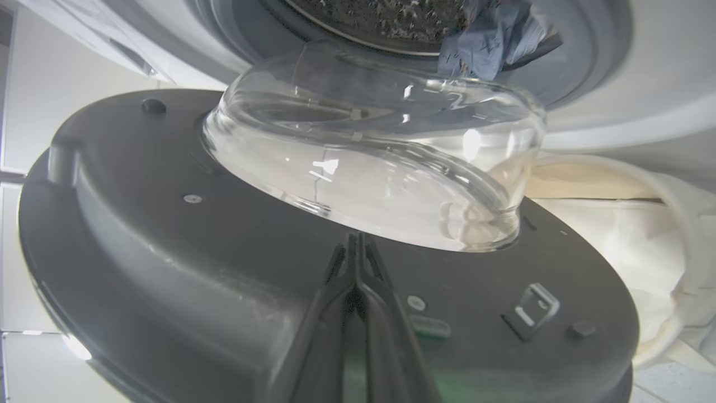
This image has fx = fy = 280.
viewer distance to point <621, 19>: 12.3 cm
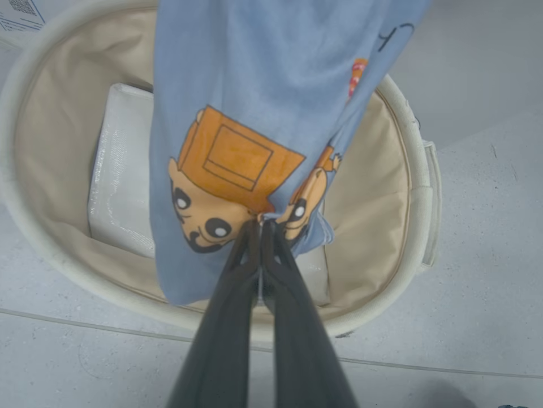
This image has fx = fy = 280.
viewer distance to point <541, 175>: 63.4 cm
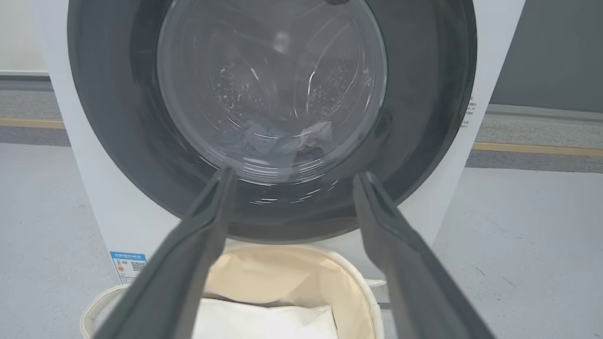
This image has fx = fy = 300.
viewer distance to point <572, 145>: 126.6 cm
